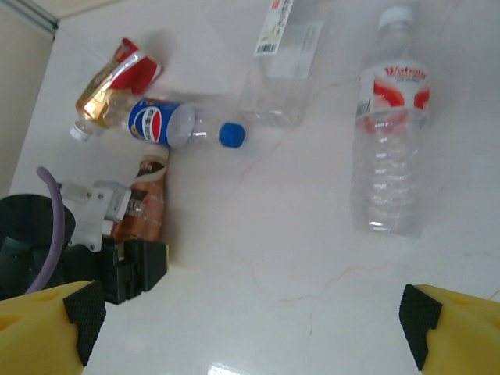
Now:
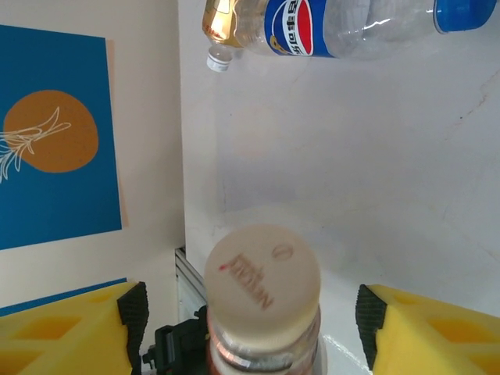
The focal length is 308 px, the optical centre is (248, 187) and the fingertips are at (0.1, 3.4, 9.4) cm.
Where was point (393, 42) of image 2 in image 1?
[203, 146]
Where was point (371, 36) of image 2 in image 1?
[193, 140]
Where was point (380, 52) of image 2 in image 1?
[196, 150]
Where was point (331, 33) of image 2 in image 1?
[171, 133]
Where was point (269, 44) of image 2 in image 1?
[130, 129]
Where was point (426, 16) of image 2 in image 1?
[217, 137]
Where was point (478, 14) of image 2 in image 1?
[235, 142]
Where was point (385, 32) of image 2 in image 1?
[200, 139]
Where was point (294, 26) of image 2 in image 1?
[150, 123]
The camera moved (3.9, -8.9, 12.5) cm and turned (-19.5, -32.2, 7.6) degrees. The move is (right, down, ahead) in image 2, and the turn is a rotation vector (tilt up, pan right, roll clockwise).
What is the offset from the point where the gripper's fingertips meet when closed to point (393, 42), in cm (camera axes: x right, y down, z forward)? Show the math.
In image 1: (203, 146)
Lens distortion: small, but the point shifts too little to triangulate reliably
Depth by eye ≈ 21.7 cm
Right of the camera = (x - centre x) * depth / focal length = (393 - 248) * 21.7 / 308 = 10.2 cm
Down from the camera = (y - centre y) * depth / focal length = (42 - 187) * 21.7 / 308 = -10.2 cm
Offset = (right, down, depth) - fingertips = (10.2, -10.2, 21.7) - (0.1, 3.4, 9.4) = (10.1, -13.6, 12.3) cm
If I closed now, would that point be between the fingertips? no
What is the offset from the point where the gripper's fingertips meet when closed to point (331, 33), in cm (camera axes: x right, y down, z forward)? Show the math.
In image 1: (171, 133)
Lens distortion: small
Without the rotation = (171, 133) rotated by (19.5, 32.2, -7.6) degrees = (336, 9)
Disparity in y = 9 - 33 = -24 px
Pixels from centre = 9 - 187 = -178 px
Depth = (focal length * move down - pixels from centre * move ahead) / disparity = (308 * (-8.9) - (-178) * 12.5) / (-24) = (-2741.2 - (-2225)) / (-24) = -516.2 / (-24) = 21.5 cm
Right of the camera = (x - centre x) * depth / focal length = (331 - 248) * 21.5 / 308 = 5.8 cm
Down from the camera = (y - centre y) * depth / focal length = (33 - 187) * 21.5 / 308 = -10.8 cm
Offset = (right, down, depth) - fingertips = (5.8, -10.8, 21.5) - (0.1, 3.4, 9.4) = (5.7, -14.2, 12.1) cm
If I closed now, would that point be between the fingertips? no
